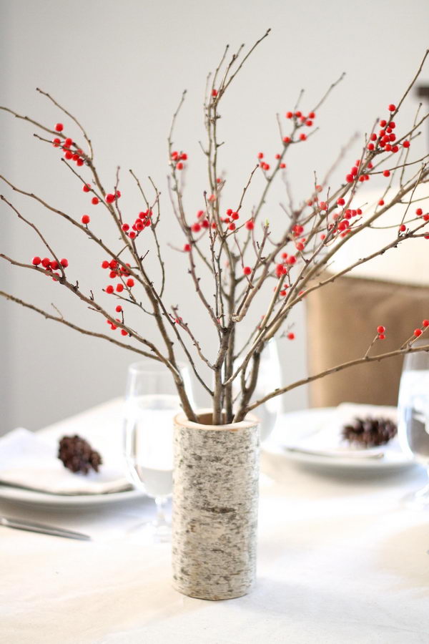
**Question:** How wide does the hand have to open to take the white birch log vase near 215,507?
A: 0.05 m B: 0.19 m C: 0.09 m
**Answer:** C: 0.09 m

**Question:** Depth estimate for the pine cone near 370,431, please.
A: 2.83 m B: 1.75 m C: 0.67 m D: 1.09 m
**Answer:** B: 1.75 m

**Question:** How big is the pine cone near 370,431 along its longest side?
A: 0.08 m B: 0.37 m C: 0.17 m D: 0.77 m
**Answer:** A: 0.08 m

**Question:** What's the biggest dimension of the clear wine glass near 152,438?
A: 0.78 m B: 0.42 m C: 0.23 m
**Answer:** C: 0.23 m

